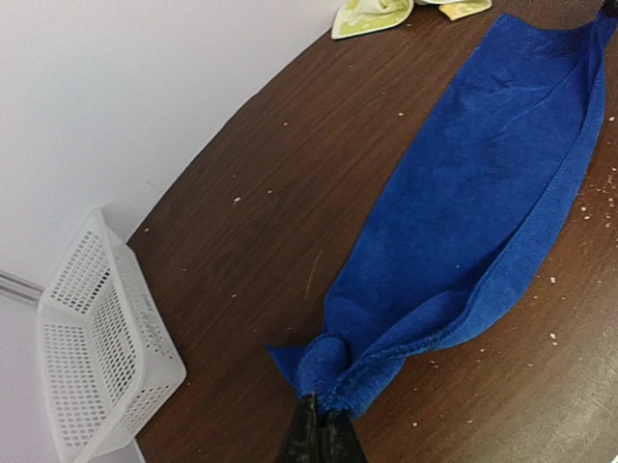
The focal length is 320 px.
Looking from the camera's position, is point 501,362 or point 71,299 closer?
point 501,362

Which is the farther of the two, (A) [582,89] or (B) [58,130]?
(B) [58,130]

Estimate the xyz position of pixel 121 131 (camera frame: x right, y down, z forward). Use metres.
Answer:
(-0.318, -0.178, 0.442)

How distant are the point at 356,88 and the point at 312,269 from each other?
279 mm

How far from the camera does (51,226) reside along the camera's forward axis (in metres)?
0.44

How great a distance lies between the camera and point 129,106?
1.405 ft

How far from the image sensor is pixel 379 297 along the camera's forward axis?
0.990 feet

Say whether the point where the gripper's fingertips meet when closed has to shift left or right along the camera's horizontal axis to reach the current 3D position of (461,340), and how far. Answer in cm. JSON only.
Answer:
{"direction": "right", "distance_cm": 12.2}

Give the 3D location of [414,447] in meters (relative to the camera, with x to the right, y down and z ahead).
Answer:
(0.085, 0.179, 0.235)

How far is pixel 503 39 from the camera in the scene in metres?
0.36

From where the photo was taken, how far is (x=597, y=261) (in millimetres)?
222

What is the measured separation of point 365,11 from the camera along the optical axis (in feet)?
1.64

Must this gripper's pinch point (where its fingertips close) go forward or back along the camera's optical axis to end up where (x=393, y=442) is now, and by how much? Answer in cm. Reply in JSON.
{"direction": "forward", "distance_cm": 15.2}

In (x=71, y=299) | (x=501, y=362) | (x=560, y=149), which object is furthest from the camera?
(x=71, y=299)

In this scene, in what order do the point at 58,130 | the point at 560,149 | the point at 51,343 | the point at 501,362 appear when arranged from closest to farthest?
the point at 501,362, the point at 560,149, the point at 58,130, the point at 51,343

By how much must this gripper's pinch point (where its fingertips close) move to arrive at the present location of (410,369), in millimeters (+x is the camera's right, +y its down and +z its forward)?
(82, 61, 173)

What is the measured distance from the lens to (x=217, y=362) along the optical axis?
0.36 m

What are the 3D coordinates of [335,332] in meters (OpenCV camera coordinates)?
(0.017, 0.087, 0.301)

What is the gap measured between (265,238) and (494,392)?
0.998 ft

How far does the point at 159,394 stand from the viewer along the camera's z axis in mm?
332

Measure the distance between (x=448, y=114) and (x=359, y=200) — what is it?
6.07 inches

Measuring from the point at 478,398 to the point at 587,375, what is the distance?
0.10 metres

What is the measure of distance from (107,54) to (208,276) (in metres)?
0.37

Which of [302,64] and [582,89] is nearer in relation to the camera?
[582,89]

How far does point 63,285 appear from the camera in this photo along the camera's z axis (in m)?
0.47

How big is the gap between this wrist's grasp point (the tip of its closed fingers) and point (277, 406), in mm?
245

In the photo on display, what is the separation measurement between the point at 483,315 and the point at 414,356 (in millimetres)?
70
